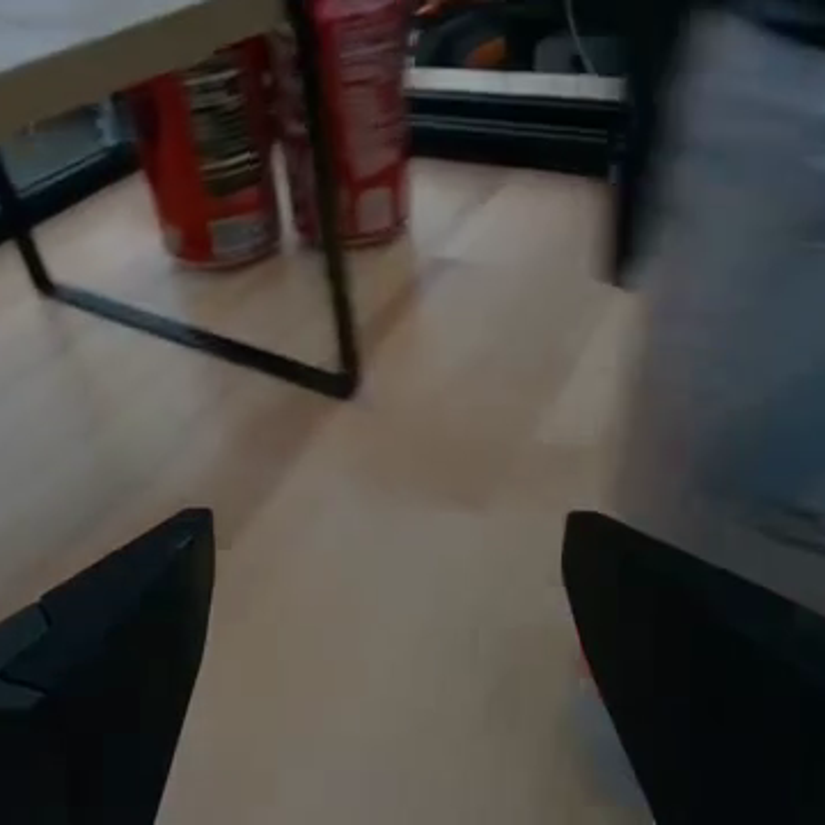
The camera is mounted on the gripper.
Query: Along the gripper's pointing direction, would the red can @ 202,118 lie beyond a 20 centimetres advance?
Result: yes
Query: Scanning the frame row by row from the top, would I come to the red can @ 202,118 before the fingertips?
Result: yes
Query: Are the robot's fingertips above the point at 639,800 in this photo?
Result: yes
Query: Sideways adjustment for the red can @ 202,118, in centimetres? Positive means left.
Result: 6.7
